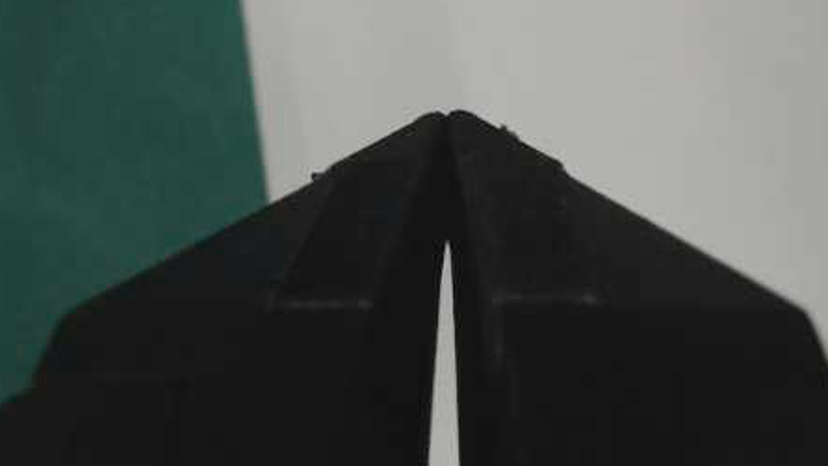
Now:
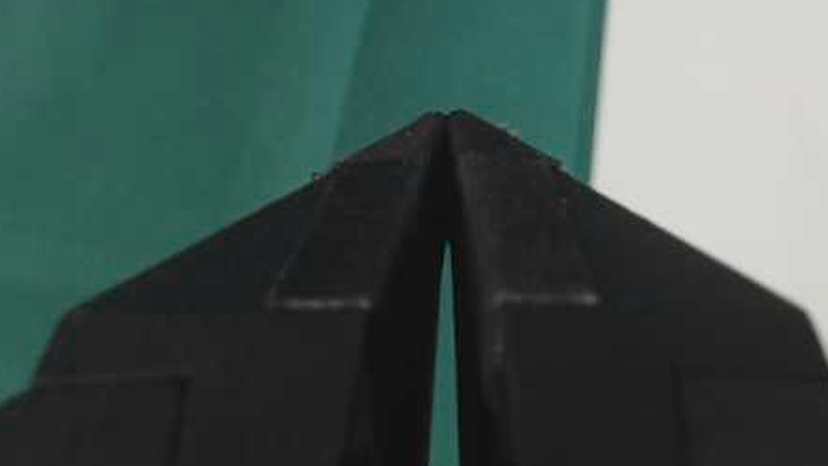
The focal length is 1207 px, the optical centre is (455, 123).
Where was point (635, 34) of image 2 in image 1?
out of view
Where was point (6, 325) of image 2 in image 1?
out of view
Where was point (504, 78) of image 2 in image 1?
out of view
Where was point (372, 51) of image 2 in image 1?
out of view
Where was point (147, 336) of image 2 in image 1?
on the gripper
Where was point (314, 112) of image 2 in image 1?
out of view
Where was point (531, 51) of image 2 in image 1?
out of view
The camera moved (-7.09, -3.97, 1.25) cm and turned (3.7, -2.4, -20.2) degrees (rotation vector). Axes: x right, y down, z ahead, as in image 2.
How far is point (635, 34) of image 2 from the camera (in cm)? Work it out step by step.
In image 1: out of view, so can't triangulate
Estimated depth ≈ 36.7 cm
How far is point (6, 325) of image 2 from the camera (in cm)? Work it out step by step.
In image 1: out of view, so can't triangulate
Estimated depth ≈ 28.9 cm
